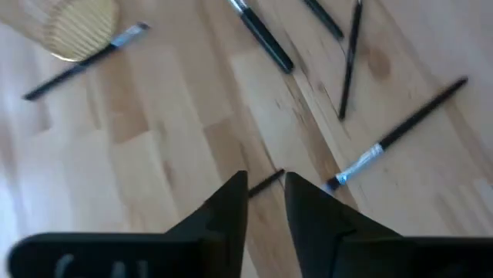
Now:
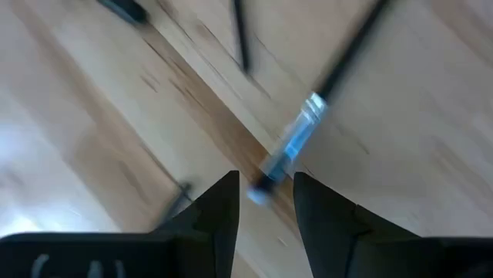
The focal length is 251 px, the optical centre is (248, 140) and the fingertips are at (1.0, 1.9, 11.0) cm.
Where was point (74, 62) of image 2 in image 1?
[235, 78]
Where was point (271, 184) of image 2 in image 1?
[336, 187]
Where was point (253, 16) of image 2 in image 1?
[353, 91]
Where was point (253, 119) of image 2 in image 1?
[336, 146]
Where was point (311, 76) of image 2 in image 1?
[378, 133]
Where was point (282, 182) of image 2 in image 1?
[341, 187]
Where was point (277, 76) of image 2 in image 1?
[358, 127]
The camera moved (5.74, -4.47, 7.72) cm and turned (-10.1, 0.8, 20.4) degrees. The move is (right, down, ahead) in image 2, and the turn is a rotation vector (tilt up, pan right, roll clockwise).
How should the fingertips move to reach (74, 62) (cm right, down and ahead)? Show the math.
In image 1: (235, 78)
Lens distortion: small
Without the rotation = (235, 78) rotated by (10.1, -0.8, -20.4) degrees = (200, 39)
Shift in x = 200 − 74 = 126 px
Pixels from centre = 200 − 248 = -48 px
Depth = (focal length × move right − pixels from centre × move ahead) / shift = (251 × 5.74 − (-48) × 7.72) / 126 = (1440.74 − (-370.56)) / 126 = 1811.3 / 126 = 14.4 cm
Right of the camera = (x − centre x) × depth / focal length = (74 − 248) × 14.4 / 251 = -10.0 cm
Down from the camera = (y − centre y) × depth / focal length = (62 − 140) × 14.4 / 251 = -4.5 cm
From the fingertips = (right, down, depth) − fingertips = (-10.0, -4.5, 14.4) − (1.0, 1.9, 11.0) = (-11.0, -6.4, 3.4) cm
Would the fingertips close on that exact spot? no
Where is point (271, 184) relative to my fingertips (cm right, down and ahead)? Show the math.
In image 1: (336, 187)
Lens distortion: small
Without the rotation = (336, 187) rotated by (10.1, -0.8, -20.4) degrees = (335, 111)
Shift in y = 111 − 184 = -73 px
Pixels from centre = 111 − 140 = -29 px
Depth = (focal length × move down − pixels from centre × move ahead) / shift = (251 × (-4.47) − (-29) × 7.72) / (-73) = (-1121.97 − (-223.88)) / (-73) = -898.09 / (-73) = 12.3 cm
Right of the camera = (x − centre x) × depth / focal length = (271 − 248) × 12.3 / 251 = 1.1 cm
Down from the camera = (y − centre y) × depth / focal length = (184 − 140) × 12.3 / 251 = 2.2 cm
From the fingertips = (right, down, depth) − fingertips = (1.1, 2.2, 12.3) − (1.0, 1.9, 11.0) = (0.1, 0.3, 1.3) cm
Would the fingertips close on that exact spot? maybe
